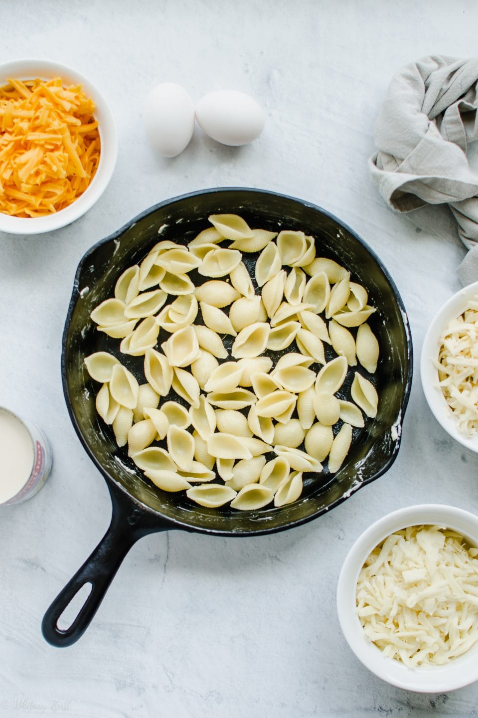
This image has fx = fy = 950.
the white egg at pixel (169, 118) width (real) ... 3.8 centimetres
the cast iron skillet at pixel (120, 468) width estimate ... 27.3 centimetres
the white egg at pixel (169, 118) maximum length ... 5.7 centimetres
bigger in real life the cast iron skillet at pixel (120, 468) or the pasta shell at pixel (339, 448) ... the cast iron skillet
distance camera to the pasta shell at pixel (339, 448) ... 74.1 centimetres
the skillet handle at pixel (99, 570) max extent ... 11.6 centimetres
